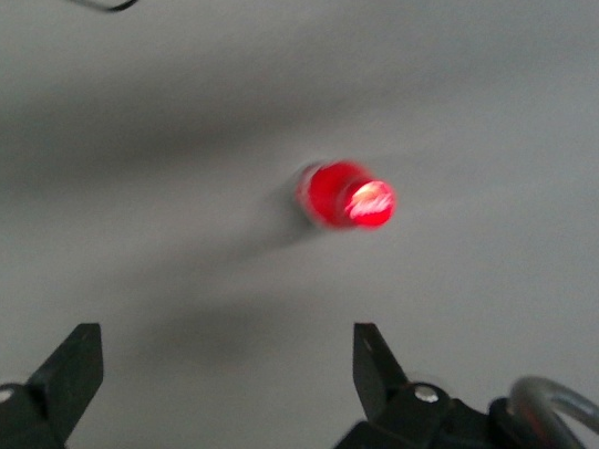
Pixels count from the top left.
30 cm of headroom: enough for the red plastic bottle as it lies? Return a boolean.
True
